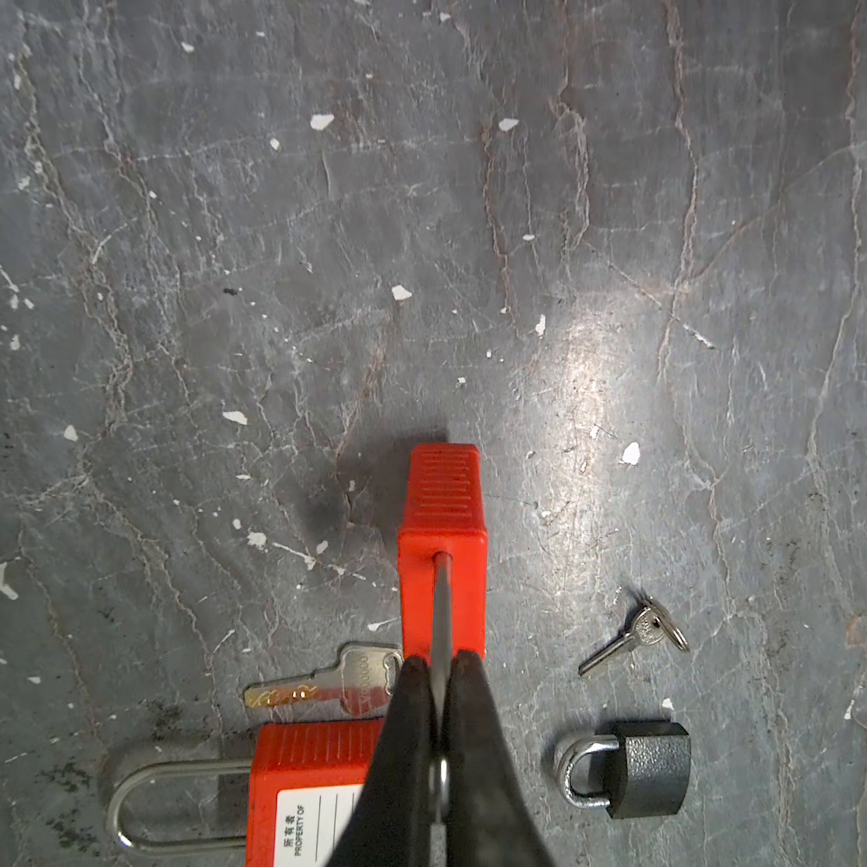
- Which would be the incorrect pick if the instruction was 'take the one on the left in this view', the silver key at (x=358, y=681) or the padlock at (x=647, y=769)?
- the padlock
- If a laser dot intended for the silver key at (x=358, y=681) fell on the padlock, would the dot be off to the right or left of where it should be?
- right
